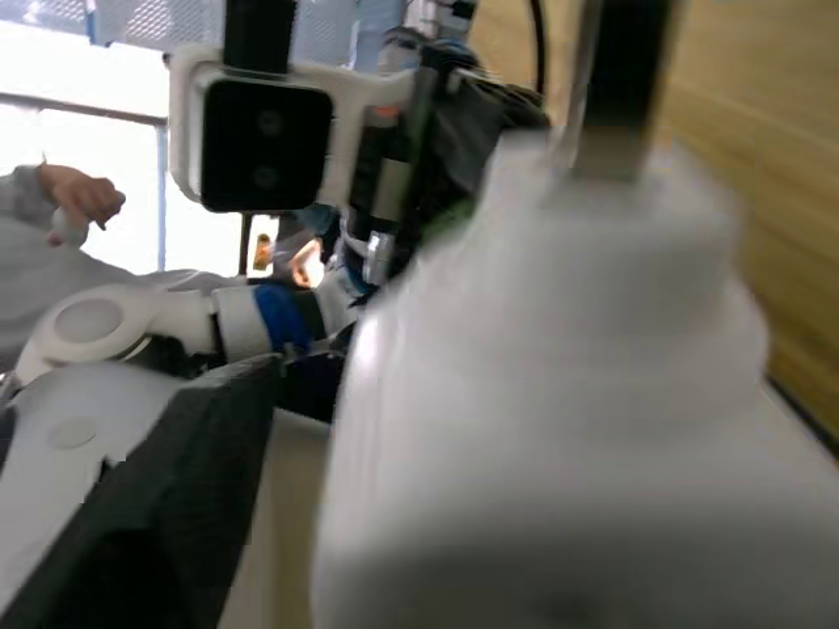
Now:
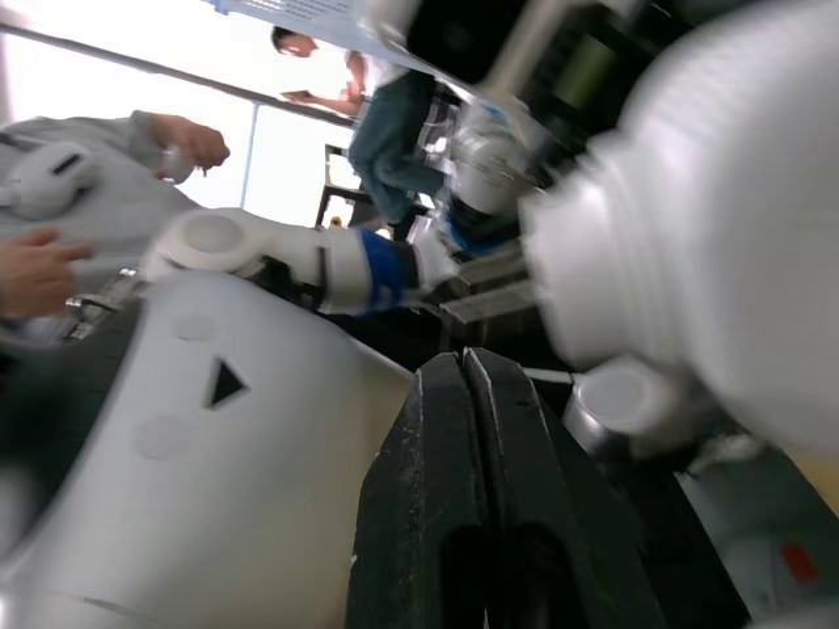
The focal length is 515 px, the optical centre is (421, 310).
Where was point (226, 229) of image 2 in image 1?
[105, 312]
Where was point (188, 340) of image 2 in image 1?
[65, 451]
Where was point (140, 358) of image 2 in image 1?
[10, 483]
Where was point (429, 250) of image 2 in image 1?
[330, 298]
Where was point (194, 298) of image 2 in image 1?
[72, 399]
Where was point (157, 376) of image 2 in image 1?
[31, 501]
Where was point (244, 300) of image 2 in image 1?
[128, 392]
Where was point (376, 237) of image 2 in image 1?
[274, 292]
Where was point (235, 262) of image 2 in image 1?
[117, 348]
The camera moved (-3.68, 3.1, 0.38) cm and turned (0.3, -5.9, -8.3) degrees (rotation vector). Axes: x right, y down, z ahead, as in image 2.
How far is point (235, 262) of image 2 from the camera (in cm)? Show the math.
Match in image 1: (117, 348)
Lens distortion: small
Without the rotation = (117, 348) rotated by (-0.3, 5.9, 8.3) degrees = (182, 310)
Shift in x = 182 − 235 = -53 px
Pixels from centre = 182 − 421 = -239 px
Depth = (focal length × move right − pixels from centre × move ahead) ÷ shift = (515 × (-3.68) − (-239) × 0.38) ÷ (-53) = (-1895.2 − (-90.82)) ÷ (-53) = -1804.38 ÷ (-53) = 34.0 cm
